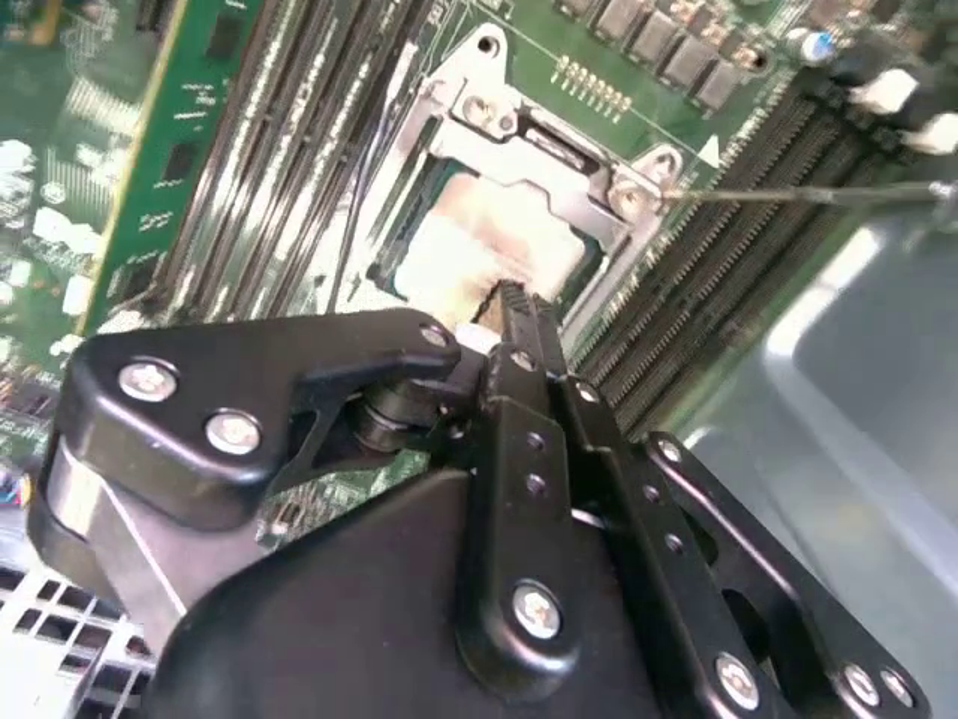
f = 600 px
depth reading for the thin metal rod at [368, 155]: 15.4 centimeters
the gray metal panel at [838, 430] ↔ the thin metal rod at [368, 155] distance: 14.3 centimeters
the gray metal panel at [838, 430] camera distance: 15.6 centimeters
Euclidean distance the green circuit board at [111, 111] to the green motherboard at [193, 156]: 2.7 centimeters
